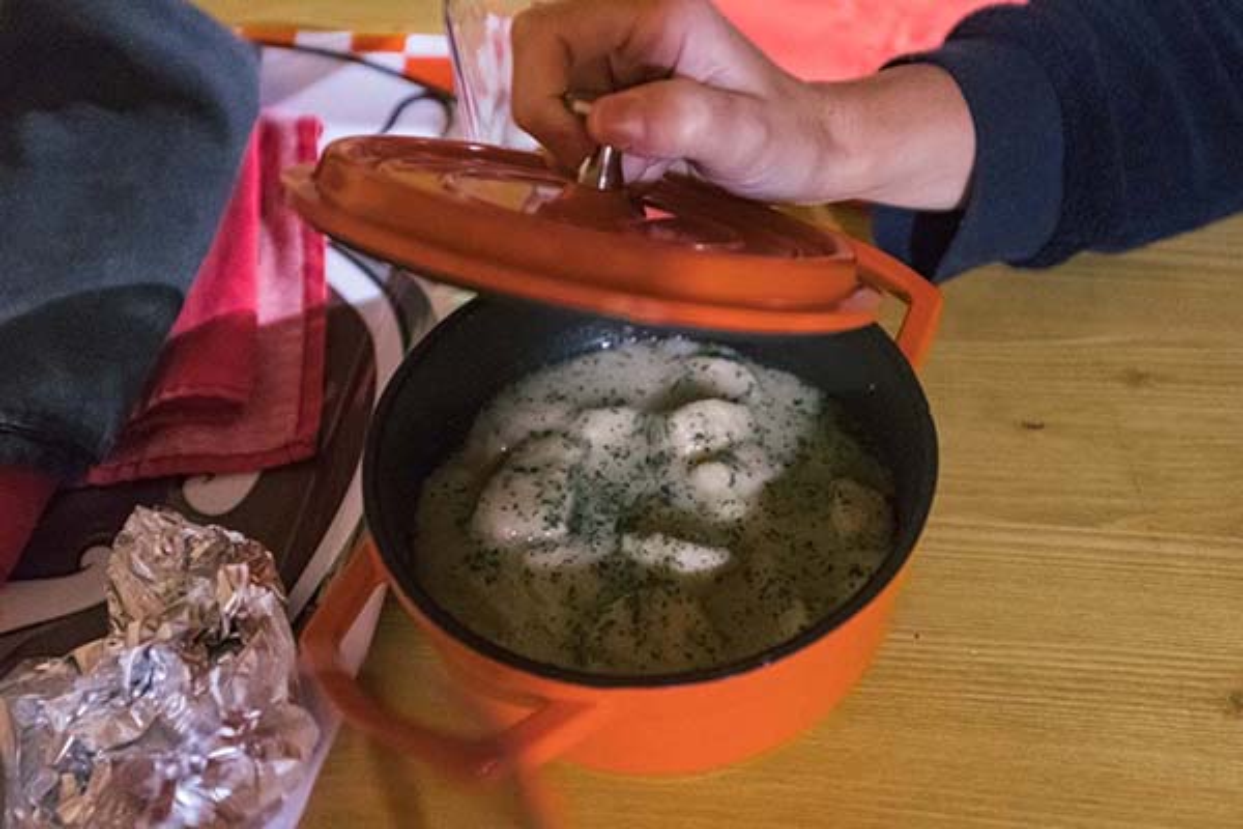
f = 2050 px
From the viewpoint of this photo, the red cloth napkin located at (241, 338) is 31.1 inches away.
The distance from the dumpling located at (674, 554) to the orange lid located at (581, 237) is 5.6 inches.
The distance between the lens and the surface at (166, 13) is 34.9 inches.
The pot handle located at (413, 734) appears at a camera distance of 23.8 inches.
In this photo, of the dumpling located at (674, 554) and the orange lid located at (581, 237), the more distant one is the dumpling.
